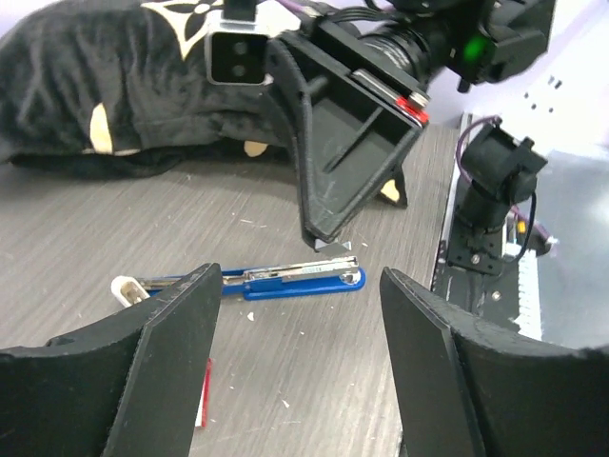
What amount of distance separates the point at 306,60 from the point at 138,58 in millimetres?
393

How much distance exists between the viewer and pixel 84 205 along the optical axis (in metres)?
0.55

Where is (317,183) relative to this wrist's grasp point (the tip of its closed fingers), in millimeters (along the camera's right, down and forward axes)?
(8, -40, 37)

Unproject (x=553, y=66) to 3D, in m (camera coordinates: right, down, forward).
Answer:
(0.267, -0.176, 0.397)

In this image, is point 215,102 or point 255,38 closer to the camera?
point 255,38

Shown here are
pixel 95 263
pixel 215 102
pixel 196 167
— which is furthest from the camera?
pixel 196 167

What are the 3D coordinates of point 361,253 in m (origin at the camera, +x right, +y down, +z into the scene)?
(0.076, 0.032, 0.506)

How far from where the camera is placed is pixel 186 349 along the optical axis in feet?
0.36

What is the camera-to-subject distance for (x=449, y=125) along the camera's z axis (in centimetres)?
79.1

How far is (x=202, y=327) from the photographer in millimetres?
125

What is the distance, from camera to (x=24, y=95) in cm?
48.9

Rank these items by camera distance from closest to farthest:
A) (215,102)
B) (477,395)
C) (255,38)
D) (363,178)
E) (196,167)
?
1. (477,395)
2. (363,178)
3. (255,38)
4. (215,102)
5. (196,167)

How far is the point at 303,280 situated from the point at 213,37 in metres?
0.29

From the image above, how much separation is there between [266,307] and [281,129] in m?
0.26

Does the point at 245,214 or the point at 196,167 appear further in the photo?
the point at 196,167

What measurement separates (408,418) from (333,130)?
14.6cm

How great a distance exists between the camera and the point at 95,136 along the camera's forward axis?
52.7 centimetres

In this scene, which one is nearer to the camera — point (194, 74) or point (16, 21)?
point (194, 74)

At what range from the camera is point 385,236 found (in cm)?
52.9

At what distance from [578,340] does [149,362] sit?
50.2cm

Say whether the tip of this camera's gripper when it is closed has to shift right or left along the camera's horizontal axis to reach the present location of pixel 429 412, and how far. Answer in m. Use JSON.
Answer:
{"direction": "right", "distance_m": 0.034}

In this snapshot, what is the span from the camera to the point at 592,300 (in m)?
0.47

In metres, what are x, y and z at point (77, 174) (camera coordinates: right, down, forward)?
(-0.347, -0.084, 0.564)

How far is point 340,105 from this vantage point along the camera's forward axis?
0.21 meters

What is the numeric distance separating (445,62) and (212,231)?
364 millimetres

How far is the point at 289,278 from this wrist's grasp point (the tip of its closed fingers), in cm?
29.9

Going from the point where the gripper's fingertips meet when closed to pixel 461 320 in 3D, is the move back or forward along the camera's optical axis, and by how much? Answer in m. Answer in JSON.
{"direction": "back", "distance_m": 0.059}
